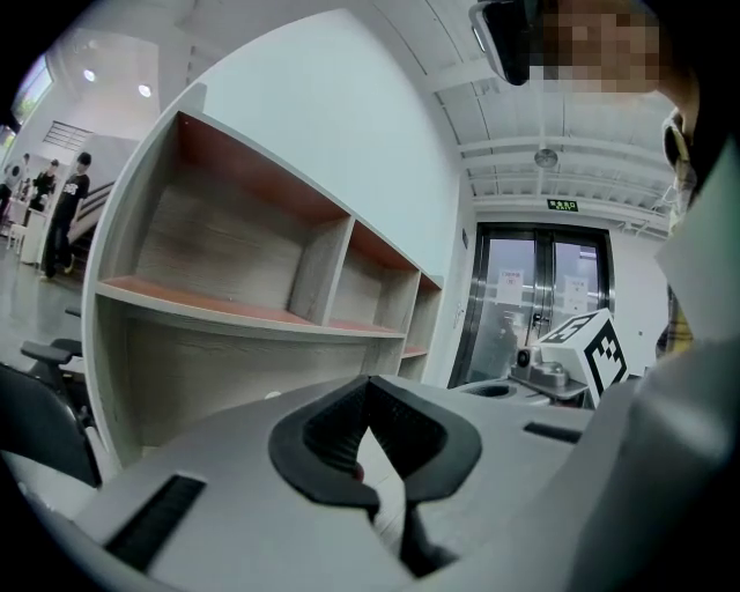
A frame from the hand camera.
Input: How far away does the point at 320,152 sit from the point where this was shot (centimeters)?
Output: 35.6
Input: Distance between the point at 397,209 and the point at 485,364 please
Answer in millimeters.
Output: 2310
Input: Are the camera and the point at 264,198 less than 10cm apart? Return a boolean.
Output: False
